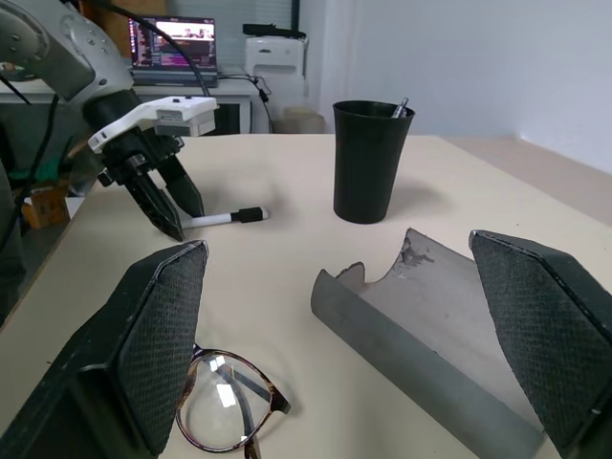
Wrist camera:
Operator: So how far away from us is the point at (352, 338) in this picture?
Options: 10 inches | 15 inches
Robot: 10 inches
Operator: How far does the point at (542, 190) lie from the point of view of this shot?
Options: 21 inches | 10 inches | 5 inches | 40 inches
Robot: 21 inches
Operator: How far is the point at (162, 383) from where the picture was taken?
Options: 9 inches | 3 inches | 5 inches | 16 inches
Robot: 3 inches
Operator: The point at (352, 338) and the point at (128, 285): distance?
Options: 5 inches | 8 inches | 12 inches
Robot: 8 inches
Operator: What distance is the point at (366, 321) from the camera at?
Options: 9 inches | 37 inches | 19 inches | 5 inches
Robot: 9 inches
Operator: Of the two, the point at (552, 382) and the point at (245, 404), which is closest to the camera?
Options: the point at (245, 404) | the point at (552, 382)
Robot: the point at (552, 382)
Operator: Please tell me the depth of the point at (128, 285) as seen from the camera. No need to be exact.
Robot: 3 inches
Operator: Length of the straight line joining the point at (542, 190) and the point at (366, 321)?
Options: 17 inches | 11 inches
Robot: 17 inches
